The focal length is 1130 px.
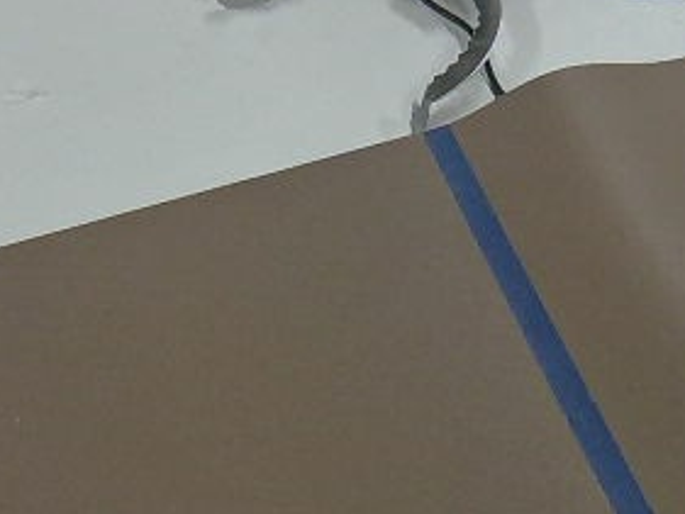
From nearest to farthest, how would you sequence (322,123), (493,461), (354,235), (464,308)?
1. (493,461)
2. (464,308)
3. (354,235)
4. (322,123)

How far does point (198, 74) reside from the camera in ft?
1.987

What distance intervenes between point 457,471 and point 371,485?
0.084 feet

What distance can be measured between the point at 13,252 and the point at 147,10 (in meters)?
0.273

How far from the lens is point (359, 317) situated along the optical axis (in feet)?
1.216

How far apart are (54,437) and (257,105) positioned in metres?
0.271

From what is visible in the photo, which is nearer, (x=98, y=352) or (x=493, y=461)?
(x=493, y=461)

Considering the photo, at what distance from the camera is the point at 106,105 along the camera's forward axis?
0.596 m

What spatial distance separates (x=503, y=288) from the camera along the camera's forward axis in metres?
0.370

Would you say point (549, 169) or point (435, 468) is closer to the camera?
point (435, 468)

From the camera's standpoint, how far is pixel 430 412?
0.345 meters

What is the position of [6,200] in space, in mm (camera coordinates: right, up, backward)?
(-159, 26, -560)

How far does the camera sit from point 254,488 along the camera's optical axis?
13.23 inches

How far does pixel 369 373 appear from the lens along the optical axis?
1.170ft

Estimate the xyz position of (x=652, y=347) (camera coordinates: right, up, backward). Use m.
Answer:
(0.098, -0.028, -0.350)

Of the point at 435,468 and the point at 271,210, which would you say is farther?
the point at 271,210

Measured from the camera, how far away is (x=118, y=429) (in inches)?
13.94

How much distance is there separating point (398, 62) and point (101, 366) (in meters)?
0.288

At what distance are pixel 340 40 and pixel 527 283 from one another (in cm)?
27.9

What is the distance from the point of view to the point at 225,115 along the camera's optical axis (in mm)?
584

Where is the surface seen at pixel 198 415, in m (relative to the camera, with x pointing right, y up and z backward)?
(-0.044, -0.049, -0.354)

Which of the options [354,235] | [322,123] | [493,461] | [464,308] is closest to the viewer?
[493,461]

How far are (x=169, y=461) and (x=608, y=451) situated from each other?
132 mm
